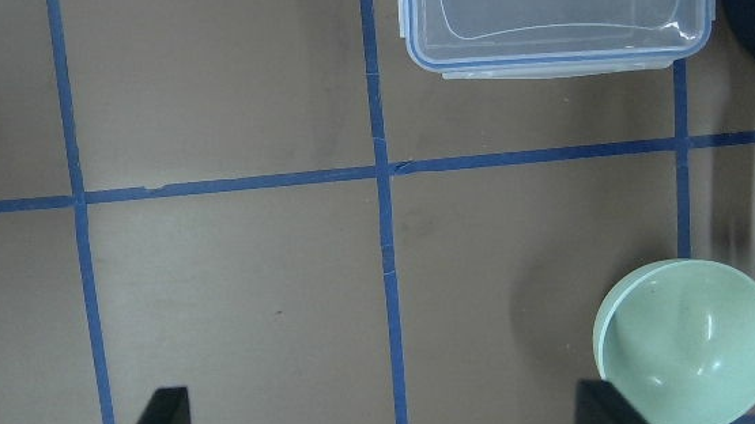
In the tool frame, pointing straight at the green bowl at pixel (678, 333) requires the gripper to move down.
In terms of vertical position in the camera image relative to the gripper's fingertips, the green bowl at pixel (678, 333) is further up.
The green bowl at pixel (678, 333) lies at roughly 51.2 cm from the camera.
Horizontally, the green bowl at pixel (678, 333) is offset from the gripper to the right.
